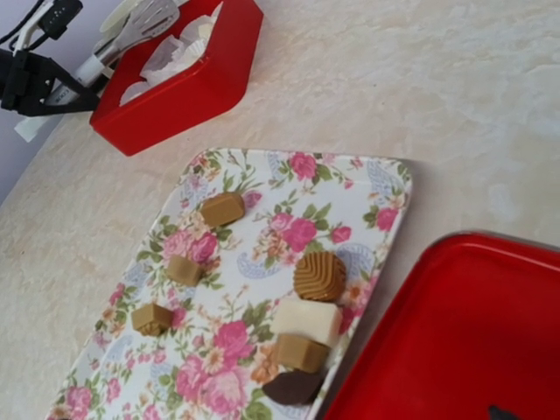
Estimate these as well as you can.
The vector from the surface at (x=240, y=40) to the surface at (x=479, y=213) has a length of 323 mm.
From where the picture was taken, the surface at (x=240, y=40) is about 451 mm away.
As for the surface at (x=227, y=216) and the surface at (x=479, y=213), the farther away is the surface at (x=227, y=216).
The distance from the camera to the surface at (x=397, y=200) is 258 mm.
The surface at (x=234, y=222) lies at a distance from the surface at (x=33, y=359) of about 261 mm.
